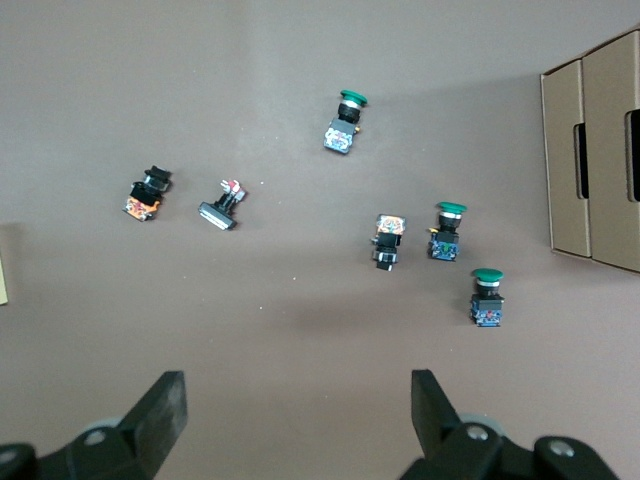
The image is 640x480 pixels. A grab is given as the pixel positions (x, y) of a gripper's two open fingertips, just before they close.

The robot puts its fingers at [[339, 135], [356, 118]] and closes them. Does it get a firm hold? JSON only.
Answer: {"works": false, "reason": "too_narrow"}

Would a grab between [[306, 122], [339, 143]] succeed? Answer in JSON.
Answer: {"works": false, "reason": "finger_hits_object"}

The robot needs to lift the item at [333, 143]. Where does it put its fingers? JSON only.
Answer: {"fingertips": [[326, 116], [366, 132]]}

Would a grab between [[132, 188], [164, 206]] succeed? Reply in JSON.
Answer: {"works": true}

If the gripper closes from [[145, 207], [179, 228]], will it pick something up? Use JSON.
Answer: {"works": false, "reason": "finger_hits_object"}

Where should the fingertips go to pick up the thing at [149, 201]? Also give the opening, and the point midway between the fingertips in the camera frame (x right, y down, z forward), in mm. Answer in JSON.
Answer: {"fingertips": [[127, 188], [170, 207]], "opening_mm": 67, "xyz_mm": [-249, -62, 552]}

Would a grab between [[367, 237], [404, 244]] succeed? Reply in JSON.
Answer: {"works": true}

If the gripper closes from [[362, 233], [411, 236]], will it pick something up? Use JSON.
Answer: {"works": true}

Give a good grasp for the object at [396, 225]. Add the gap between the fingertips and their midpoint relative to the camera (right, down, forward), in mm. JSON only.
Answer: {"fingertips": [[366, 238], [405, 244]], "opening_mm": 56, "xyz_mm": [89, 0, 549]}

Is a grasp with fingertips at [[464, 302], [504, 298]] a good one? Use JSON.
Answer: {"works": true}

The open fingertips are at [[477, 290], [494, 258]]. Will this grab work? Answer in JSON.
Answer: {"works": false, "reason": "finger_hits_object"}

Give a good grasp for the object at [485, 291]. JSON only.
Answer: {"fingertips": [[458, 297], [511, 302]]}

